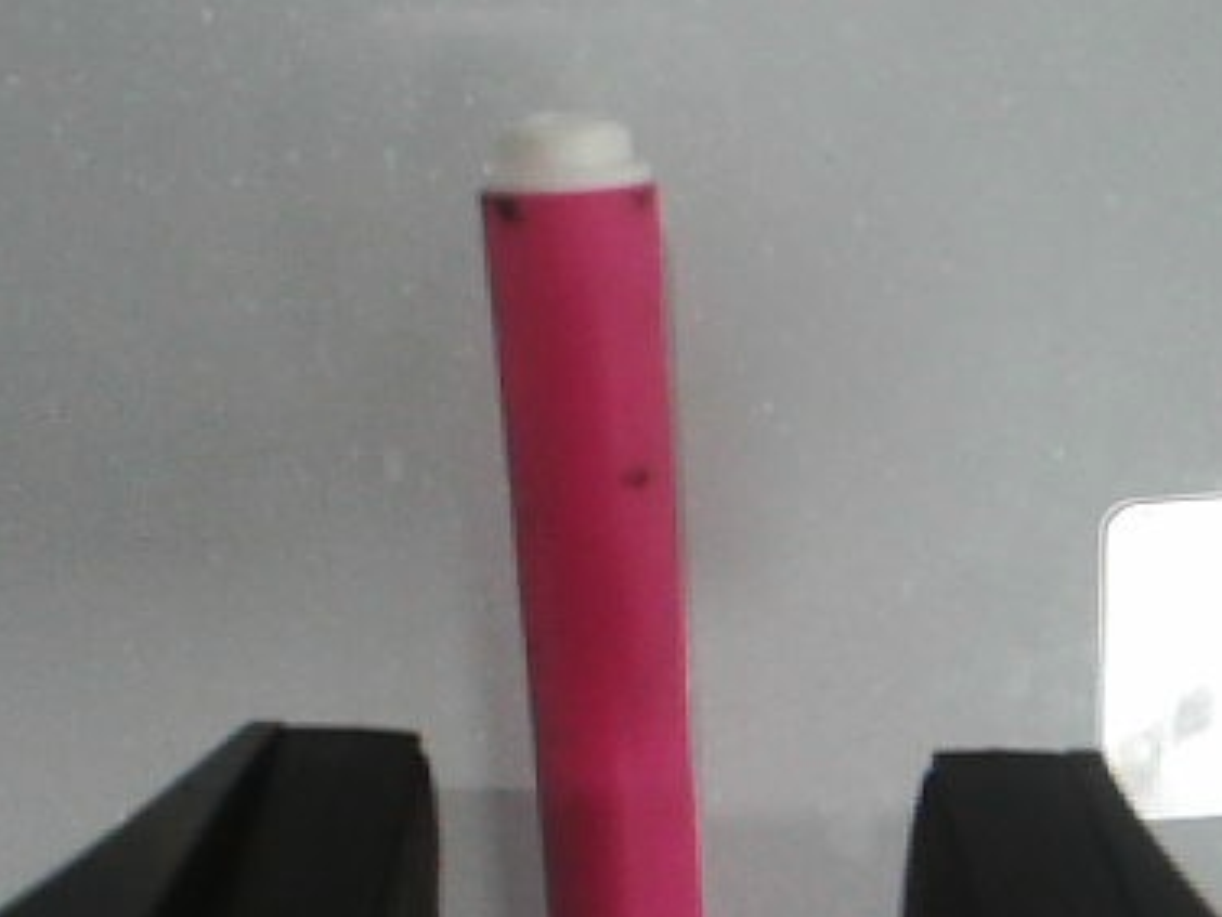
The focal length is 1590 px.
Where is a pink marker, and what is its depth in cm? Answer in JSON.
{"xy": [576, 258], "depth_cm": 13.4}
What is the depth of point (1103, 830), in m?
0.103
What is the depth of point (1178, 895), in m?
0.095
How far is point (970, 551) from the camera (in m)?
0.161
